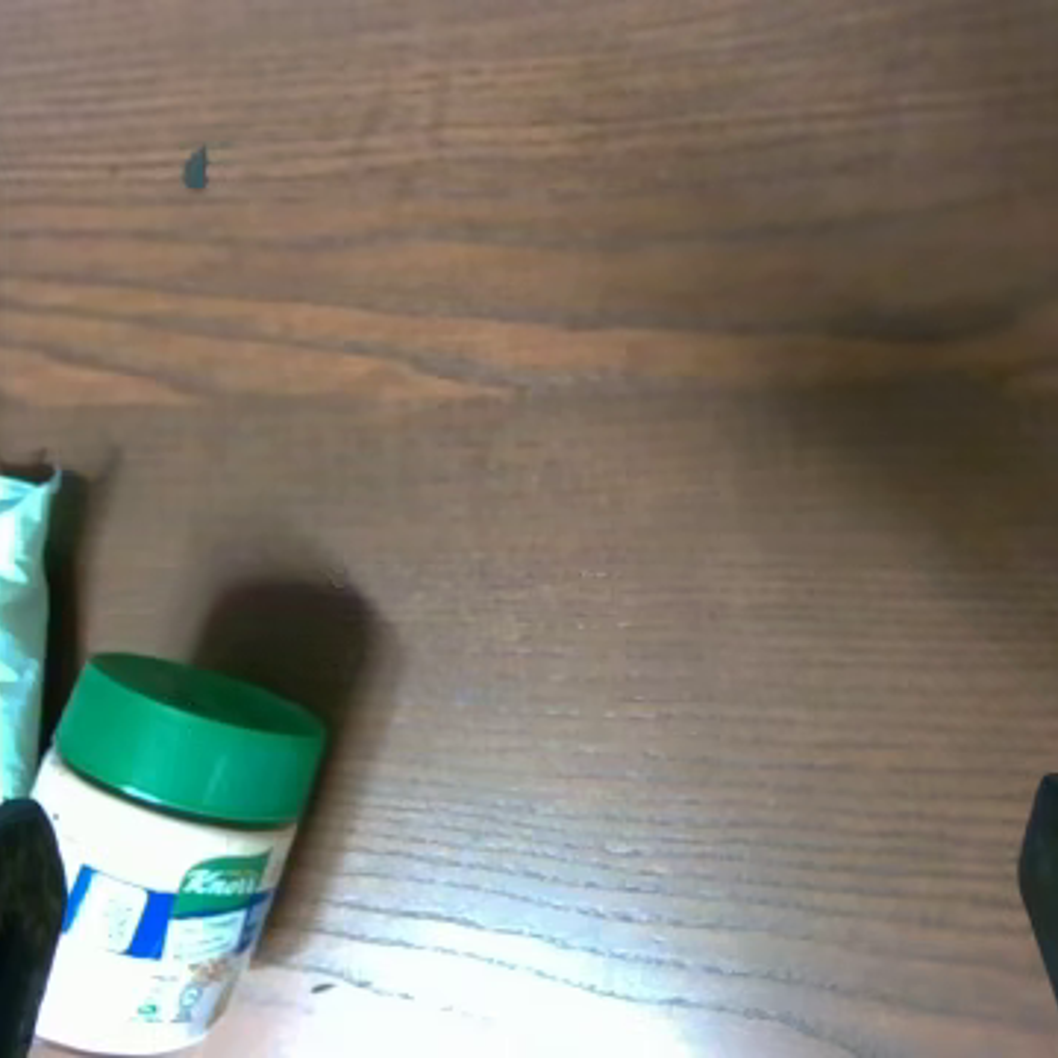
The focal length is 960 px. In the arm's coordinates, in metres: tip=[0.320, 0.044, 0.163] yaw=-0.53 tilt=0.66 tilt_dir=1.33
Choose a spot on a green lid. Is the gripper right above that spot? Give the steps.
Green lid: pixel (174, 733)
Spot straight below the gripper: (660, 777)
Offset right in the picture ≈ -0.109 m
Offset up in the picture ≈ 0.012 m
Picture right, in the arm's axes = (cos(yaw), sin(yaw)) = (cos(-0.53), sin(-0.53)) = (0.863, -0.506)
Picture up, in the arm's axes = (-sin(yaw), cos(yaw)) = (0.506, 0.863)
Move = offset right * picture right + offset up * picture up = -0.109 * (0.863, -0.506) + 0.012 * (0.506, 0.863) = (-0.088, 0.066) m
New position = tip + move = (0.320, 0.044) + (-0.088, 0.066) = (0.232, 0.110) m
Length of the move = sqrt((-0.088)^2 + 0.066^2) = 0.110 m
Lined up (within 0.02 m)? 0.110 >= 0.02, so no
